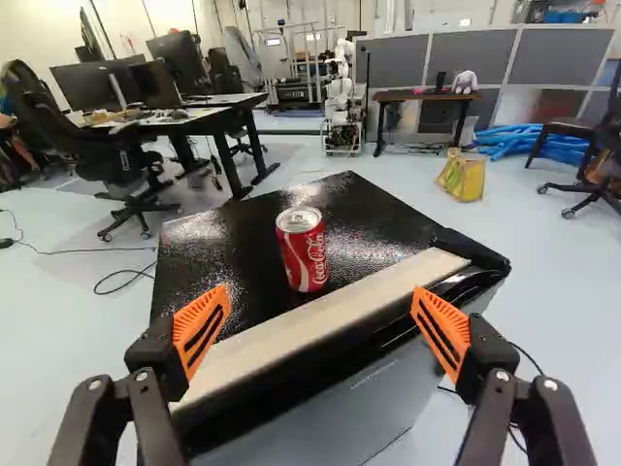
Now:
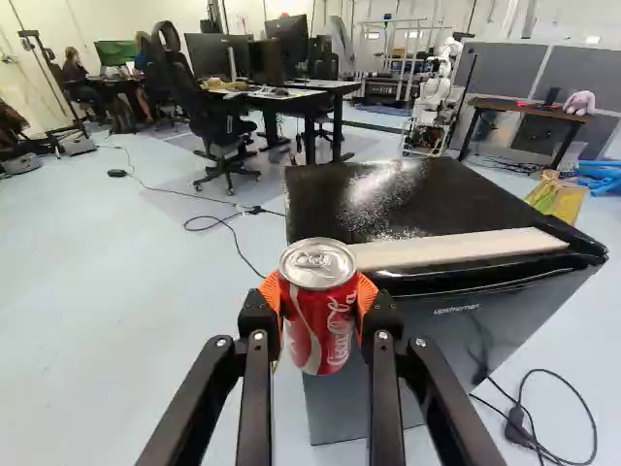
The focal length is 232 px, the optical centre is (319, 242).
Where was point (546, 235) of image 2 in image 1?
[448, 254]
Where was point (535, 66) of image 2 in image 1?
[421, 55]
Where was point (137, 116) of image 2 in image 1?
[19, 168]
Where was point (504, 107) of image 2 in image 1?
[403, 97]
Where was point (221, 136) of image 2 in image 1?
[118, 175]
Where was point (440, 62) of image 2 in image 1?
[337, 64]
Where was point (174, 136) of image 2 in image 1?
[68, 181]
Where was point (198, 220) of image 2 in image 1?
[111, 279]
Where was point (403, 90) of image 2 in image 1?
[314, 92]
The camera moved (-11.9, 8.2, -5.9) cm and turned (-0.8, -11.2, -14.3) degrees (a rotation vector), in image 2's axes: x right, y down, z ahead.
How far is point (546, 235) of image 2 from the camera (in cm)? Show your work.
Same point in image 1: (448, 254)
Lens distortion: small
With the camera's turn undone = (448, 254) rotated by (0.8, 11.2, 14.3) degrees = (507, 294)
Parallax in y = 294 - 235 = 59 px
Pixels from centre = 294 - 242 = 52 px
Depth = (focal length * move down - pixels from centre * move ahead) / parallax = (232 * 8.2 - 52 * (-5.9)) / 59 = (1902.4 - (-306.8)) / 59 = 2209.2 / 59 = 37.4 cm
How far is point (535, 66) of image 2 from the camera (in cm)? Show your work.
Same point in image 1: (421, 55)
Lens distortion: too large to triangulate
Estimated depth ~ 234.2 cm
